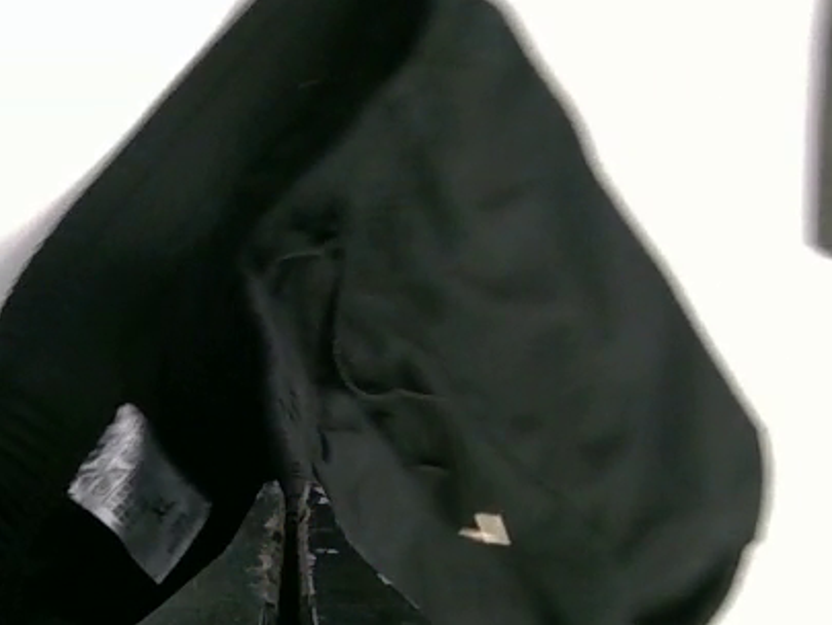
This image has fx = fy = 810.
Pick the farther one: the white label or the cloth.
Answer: The cloth.
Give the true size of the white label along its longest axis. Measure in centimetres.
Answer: 4.7cm.
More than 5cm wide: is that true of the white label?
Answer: Nope.
